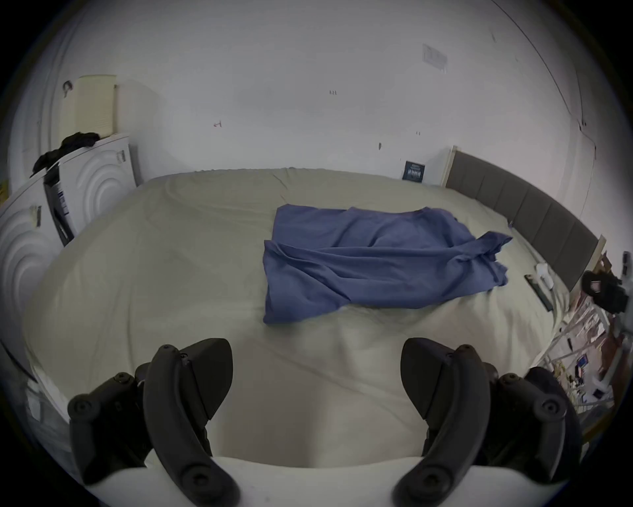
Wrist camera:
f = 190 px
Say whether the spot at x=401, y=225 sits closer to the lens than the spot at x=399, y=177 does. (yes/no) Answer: Yes.
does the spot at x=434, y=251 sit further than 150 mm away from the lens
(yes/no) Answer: Yes.
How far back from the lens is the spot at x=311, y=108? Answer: Its depth is about 833 mm.
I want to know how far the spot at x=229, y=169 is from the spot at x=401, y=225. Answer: Looks like 894 mm.
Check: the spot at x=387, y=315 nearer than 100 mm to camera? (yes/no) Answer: No.
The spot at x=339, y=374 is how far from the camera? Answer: Looks like 182 mm.
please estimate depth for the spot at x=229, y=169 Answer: Roughly 878 mm from the viewpoint.
